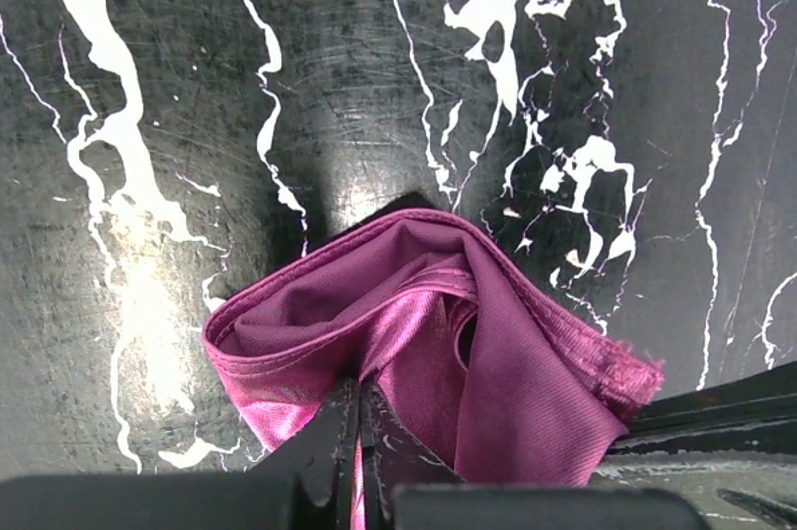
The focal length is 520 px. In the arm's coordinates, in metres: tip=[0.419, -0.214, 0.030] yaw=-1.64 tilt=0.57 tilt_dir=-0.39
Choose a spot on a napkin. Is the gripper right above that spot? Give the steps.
Napkin: pixel (476, 374)
Going straight down, the gripper lands at: (353, 370)
Gap right in the image: about 0.023 m
Gap up in the image: about 0.016 m
Image right, in the arm's axes = (cos(yaw), sin(yaw)) = (cos(-1.64), sin(-1.64)) = (-0.069, -0.998)
Image up, in the arm's axes = (-sin(yaw), cos(yaw)) = (0.998, -0.069)
Move = gap right * image right + gap up * image up = 0.023 * (-0.069, -0.998) + 0.016 * (0.998, -0.069) = (0.014, -0.024) m
New position = tip + move = (0.419, -0.214) + (0.014, -0.024) = (0.433, -0.238) m
Distance to move = sqrt(0.014^2 + (-0.024)^2) = 0.028 m
Lined up (within 0.02 m)? 0.028 >= 0.02, so no
